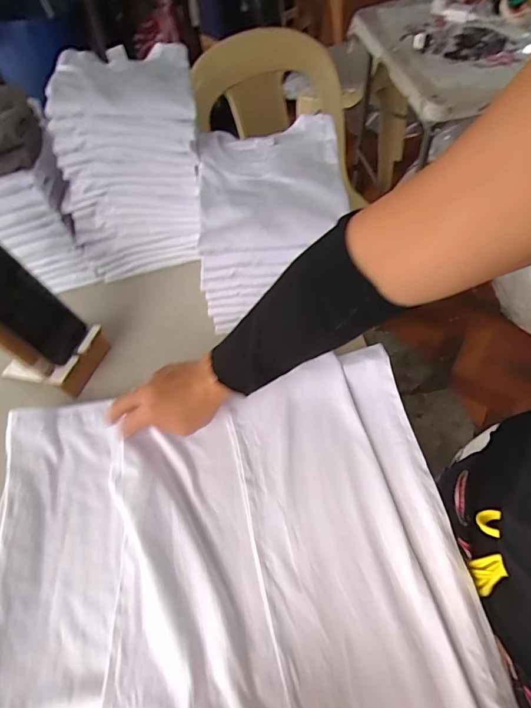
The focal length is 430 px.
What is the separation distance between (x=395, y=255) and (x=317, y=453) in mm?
315

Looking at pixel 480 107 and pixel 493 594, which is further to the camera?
pixel 480 107

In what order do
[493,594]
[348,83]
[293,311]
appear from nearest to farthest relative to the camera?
[293,311]
[493,594]
[348,83]

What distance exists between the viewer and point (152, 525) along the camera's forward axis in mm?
489

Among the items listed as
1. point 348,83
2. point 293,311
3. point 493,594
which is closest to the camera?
point 293,311

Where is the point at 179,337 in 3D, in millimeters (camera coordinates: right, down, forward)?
(-139, -26, 690)

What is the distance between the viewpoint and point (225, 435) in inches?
22.15

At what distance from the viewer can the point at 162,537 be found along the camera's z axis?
1.582 feet

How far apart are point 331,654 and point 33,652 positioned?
307mm

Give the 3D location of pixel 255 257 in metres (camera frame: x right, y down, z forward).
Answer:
(-0.013, -0.121, 0.532)

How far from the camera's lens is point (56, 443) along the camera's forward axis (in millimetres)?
567

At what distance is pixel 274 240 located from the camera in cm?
51.6

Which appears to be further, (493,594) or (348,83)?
(348,83)

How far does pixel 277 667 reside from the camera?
16.48 inches

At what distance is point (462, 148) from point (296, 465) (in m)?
0.39

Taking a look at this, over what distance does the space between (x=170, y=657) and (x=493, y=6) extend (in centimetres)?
164.9

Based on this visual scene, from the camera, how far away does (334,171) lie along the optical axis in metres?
0.60

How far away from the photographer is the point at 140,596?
1.504ft

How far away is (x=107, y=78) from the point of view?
0.59 m

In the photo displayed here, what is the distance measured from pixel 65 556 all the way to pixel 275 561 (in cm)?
24.6

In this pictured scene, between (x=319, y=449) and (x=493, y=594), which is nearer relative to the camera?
(x=493, y=594)

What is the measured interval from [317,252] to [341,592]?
1.150ft

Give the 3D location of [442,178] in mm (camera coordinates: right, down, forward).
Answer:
(110, -109, 266)
